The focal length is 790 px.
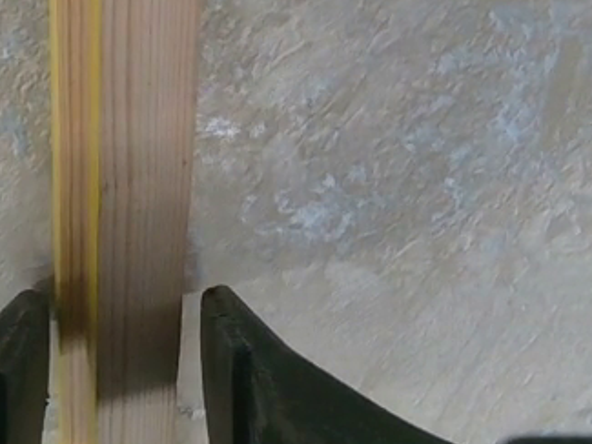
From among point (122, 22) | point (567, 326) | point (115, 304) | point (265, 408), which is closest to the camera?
point (265, 408)

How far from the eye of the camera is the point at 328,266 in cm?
16.7

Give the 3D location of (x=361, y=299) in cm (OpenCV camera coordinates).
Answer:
(1.3, 1.6, 17.4)

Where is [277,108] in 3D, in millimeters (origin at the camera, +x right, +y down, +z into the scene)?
(-4, -21, 145)

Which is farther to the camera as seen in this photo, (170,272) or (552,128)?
(552,128)

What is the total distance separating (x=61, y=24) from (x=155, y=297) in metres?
0.054

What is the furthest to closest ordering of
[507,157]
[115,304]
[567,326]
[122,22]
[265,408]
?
[567,326]
[507,157]
[115,304]
[122,22]
[265,408]

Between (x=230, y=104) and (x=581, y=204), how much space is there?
8.4 centimetres

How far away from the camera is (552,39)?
16.0 centimetres

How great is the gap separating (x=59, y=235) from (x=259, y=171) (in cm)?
3.9

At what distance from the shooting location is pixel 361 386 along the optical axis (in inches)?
7.35

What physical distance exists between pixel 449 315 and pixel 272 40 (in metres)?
0.079

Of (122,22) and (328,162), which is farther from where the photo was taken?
(328,162)

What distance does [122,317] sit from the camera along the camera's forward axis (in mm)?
144

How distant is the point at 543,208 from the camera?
180 mm

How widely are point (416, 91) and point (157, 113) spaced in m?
0.051

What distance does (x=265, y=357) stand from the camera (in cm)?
10.6

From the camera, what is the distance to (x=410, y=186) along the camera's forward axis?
16.5cm

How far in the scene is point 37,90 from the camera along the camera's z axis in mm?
127

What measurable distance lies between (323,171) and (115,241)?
43 mm

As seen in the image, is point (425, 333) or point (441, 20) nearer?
point (441, 20)

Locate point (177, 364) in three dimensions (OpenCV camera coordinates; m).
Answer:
(-0.025, 0.030, 0.166)

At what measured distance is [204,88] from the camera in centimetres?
13.8
